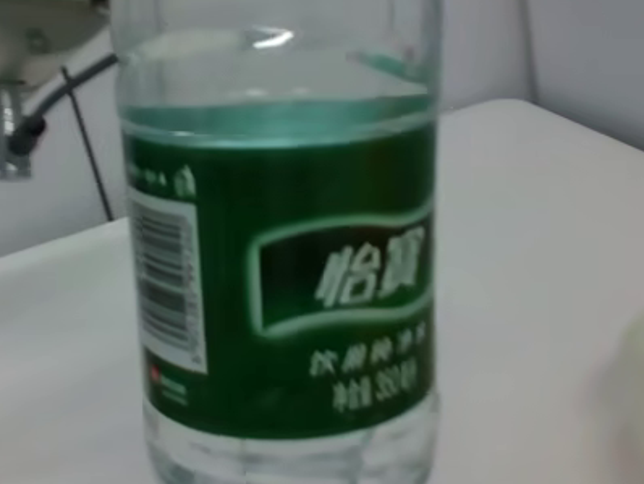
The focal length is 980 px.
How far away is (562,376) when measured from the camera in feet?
1.61

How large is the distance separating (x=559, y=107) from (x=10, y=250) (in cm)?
46.6

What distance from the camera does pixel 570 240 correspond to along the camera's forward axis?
61.2 centimetres

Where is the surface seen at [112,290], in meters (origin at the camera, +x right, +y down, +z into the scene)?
(-0.143, 0.033, 0.662)

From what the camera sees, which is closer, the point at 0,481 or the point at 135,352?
the point at 0,481

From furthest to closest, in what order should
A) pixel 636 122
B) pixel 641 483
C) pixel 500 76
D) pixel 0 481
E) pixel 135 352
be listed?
pixel 500 76 > pixel 636 122 > pixel 135 352 > pixel 0 481 > pixel 641 483

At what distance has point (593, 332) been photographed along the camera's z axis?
1.705 ft

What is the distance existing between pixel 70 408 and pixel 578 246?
1.025ft

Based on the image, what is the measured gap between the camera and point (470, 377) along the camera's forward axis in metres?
0.50

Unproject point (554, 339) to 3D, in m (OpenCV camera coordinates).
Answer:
(0.120, 0.050, 0.521)

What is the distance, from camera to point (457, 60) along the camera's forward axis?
842 mm

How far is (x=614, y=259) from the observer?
581 mm

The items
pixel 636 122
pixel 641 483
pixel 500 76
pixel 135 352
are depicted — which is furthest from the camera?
pixel 500 76

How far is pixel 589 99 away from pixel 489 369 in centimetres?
35.4

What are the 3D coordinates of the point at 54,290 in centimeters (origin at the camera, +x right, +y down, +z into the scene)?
(-18.7, 3.4, 67.8)

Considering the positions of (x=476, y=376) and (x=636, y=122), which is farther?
(x=636, y=122)

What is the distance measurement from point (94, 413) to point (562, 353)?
0.25 meters

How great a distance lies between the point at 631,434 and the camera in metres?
0.45

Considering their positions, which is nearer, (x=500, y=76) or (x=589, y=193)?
(x=589, y=193)

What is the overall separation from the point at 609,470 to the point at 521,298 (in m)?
0.15

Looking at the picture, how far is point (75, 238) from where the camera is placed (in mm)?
750

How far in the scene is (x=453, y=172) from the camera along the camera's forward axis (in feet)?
2.41

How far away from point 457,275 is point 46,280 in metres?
0.29
